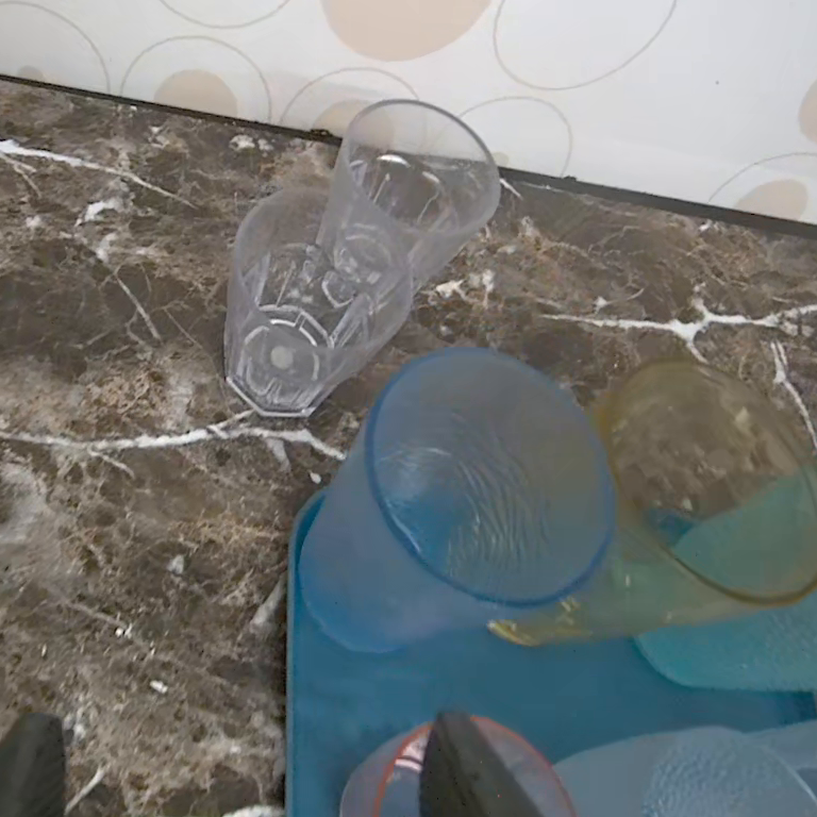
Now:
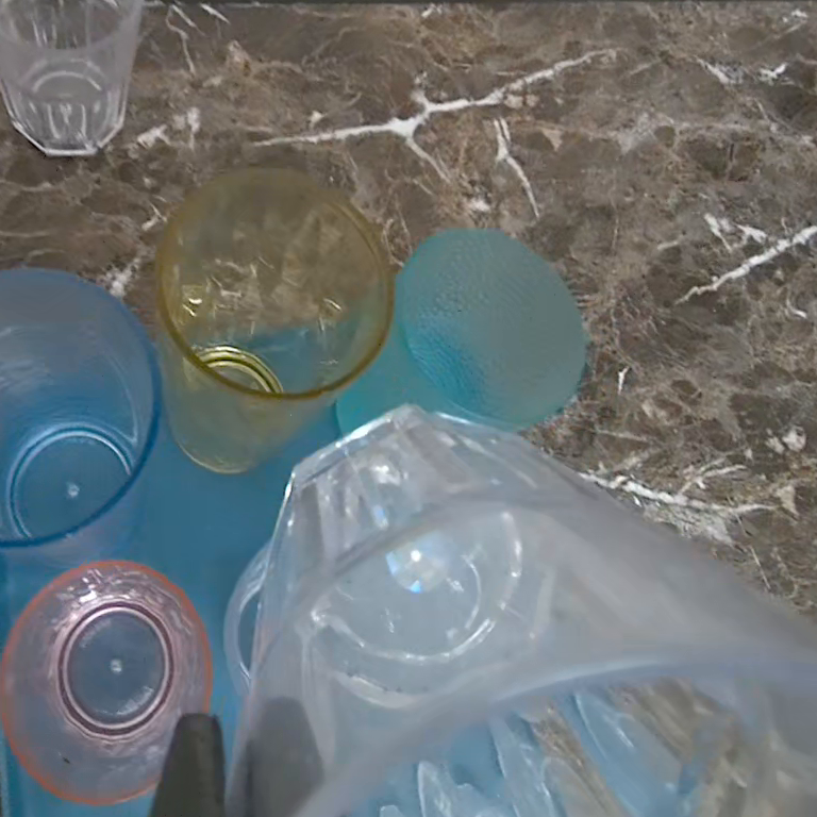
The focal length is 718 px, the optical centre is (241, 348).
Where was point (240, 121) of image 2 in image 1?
[531, 292]
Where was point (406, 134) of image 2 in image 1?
[687, 337]
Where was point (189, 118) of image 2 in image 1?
[484, 279]
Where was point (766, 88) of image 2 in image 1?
out of view
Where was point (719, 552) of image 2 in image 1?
out of view
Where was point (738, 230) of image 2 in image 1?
out of view
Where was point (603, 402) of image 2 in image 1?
out of view
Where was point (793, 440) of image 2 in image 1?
out of view
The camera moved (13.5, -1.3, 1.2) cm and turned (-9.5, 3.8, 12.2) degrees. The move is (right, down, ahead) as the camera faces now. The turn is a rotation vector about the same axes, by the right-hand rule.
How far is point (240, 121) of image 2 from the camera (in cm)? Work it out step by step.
Same point in image 1: (531, 292)
Lens distortion: small, but non-square pixels can throw off triangulation
Estimated depth ≈ 44.1 cm
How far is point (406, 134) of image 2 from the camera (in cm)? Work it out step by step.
Same point in image 1: (687, 337)
Lens distortion: small, but non-square pixels can throw off triangulation
Estimated depth ≈ 45.7 cm
